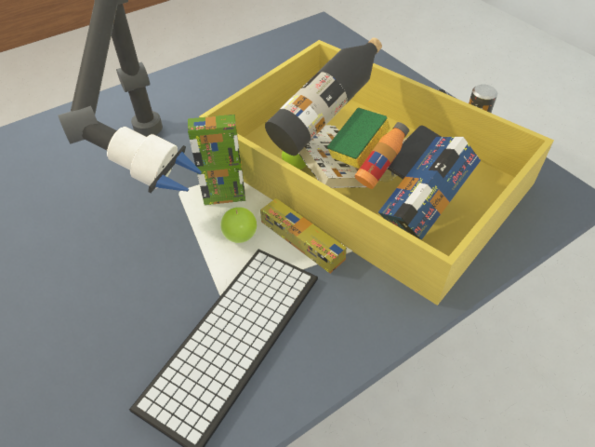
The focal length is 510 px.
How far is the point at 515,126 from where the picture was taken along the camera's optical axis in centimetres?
104.3

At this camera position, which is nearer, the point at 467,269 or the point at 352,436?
the point at 467,269

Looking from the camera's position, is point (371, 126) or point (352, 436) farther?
point (352, 436)

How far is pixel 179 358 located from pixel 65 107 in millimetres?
808

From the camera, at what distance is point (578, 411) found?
1.712 m

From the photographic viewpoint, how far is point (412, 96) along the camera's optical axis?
1.168 m

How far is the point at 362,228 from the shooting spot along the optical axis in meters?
0.923

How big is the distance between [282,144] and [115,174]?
392 millimetres

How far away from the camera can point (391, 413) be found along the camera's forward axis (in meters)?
1.716

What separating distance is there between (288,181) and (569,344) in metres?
1.438

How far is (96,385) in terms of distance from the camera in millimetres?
821

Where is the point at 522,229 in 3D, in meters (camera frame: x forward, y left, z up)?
(1.019, -0.447, -0.012)

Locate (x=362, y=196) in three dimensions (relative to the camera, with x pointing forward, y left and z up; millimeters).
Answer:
(1082, -137, 58)

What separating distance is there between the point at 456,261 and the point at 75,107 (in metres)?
0.694

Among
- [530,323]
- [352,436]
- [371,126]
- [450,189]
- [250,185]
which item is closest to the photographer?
[450,189]

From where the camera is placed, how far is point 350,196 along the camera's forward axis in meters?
1.081

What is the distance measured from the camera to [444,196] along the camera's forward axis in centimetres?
93.0
